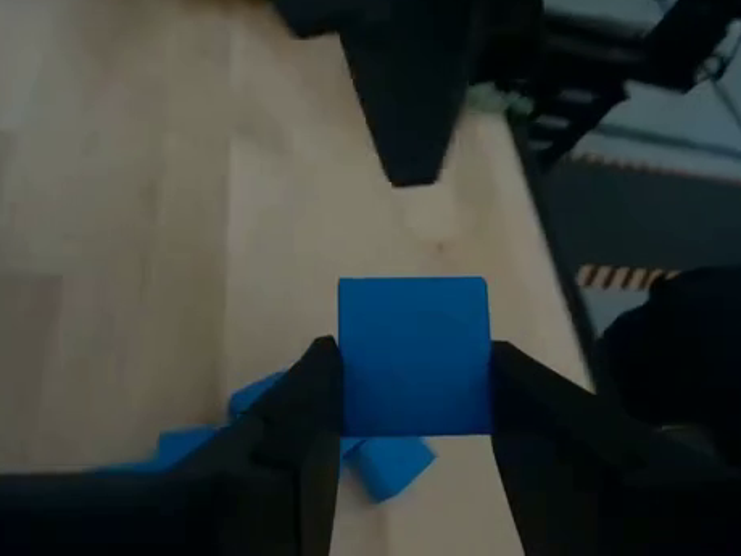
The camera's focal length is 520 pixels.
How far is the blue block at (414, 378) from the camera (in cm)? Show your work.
Real size ≈ 2.9 cm
Opposite edges: (413, 278), (415, 436)
Size in the image = √((415 - 413)² + (436 - 278)²) = 158 px
Depth = focal length · real size / size in the image = 520 · 2.9 / 158 = 9.5 cm
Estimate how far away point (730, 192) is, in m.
1.90
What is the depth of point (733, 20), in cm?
53.8
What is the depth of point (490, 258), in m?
0.39
